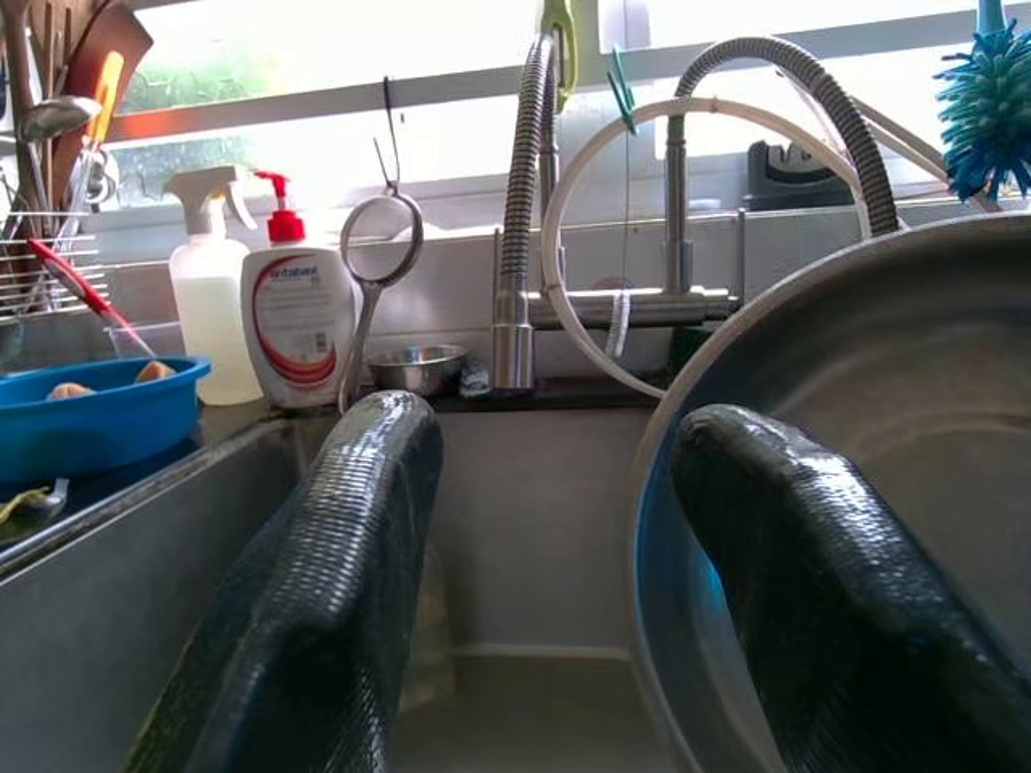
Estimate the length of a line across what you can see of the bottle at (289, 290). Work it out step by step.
True size ≈ 9.4 cm
Opposite edges: (241, 286), (358, 297)
Size in the image = √((358 − 241)² + (297 − 286)²) = 118 px
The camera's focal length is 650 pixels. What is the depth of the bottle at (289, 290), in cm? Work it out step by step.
Depth = focal length × true size ÷ size in the image = 650 × 9.4 ÷ 118 = 51.8 cm
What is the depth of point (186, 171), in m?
0.558
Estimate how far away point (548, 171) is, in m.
0.491
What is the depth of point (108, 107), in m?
0.577
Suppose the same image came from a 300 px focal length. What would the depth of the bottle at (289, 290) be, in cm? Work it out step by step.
Depth = focal length × true size ÷ size in the image = 300 × 9.4 ÷ 118 = 23.9 cm
